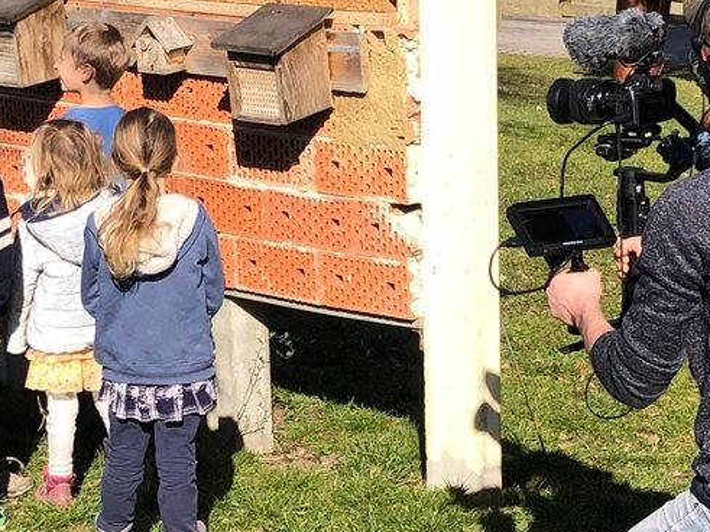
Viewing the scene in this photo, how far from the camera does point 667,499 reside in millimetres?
6026

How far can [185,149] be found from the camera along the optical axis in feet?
19.4

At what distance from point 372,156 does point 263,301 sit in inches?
31.6

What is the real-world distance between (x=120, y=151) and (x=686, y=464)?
8.94ft

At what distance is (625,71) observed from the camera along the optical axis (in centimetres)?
409

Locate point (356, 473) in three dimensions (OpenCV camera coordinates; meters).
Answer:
(0.00, 0.78, 6.14)

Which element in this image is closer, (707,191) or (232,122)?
(707,191)

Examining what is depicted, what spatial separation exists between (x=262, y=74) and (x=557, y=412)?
2.46 m

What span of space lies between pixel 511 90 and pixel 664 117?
546 inches

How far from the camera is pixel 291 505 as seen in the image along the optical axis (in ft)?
19.2

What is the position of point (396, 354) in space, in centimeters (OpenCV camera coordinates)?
(20, 42, 774)

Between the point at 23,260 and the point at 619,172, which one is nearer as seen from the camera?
the point at 619,172

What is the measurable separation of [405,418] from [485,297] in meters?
1.36

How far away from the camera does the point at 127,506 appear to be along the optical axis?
514cm

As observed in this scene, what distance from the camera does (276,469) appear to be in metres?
6.23

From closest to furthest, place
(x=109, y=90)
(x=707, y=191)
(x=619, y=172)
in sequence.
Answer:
1. (x=707, y=191)
2. (x=619, y=172)
3. (x=109, y=90)

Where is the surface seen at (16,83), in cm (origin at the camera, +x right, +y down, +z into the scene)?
(-126, -68, 602)

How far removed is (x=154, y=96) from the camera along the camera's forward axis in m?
5.92

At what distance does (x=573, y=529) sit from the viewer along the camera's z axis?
568cm

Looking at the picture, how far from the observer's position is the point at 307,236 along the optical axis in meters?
5.64

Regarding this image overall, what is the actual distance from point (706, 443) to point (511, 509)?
2.44m

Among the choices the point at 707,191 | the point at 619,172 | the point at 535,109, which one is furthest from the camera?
the point at 535,109
